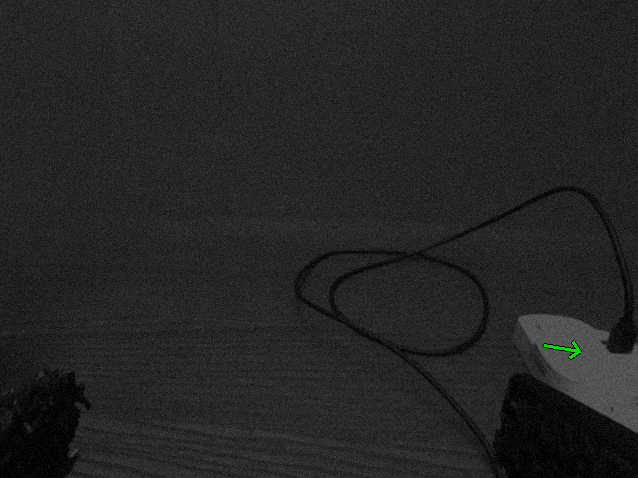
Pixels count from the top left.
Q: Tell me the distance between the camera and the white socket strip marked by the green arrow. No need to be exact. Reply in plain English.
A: The white socket strip marked by the green arrow is at a depth of 29 centimetres.
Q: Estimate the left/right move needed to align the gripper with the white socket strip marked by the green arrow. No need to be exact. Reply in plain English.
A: Seen from the wrist camera, the white socket strip marked by the green arrow is offset from the fingertips by 19 centimetres to the right.
